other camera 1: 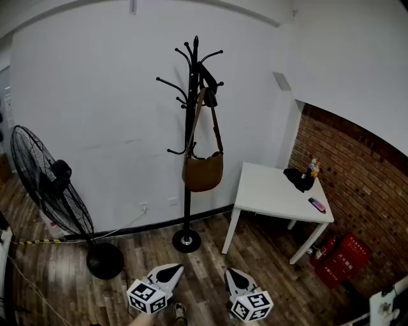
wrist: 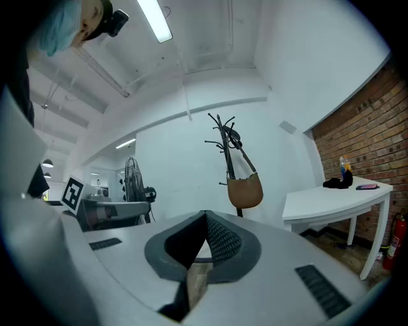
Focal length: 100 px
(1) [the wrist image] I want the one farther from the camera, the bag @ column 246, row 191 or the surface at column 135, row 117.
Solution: the surface at column 135, row 117
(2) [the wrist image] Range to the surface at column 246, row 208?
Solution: It's 1.02 metres away.
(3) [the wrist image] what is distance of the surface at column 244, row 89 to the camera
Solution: Around 1.25 metres.
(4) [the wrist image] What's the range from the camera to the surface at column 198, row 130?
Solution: Its depth is about 1.29 metres.
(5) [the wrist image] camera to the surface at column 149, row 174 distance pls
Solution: Around 1.30 metres.
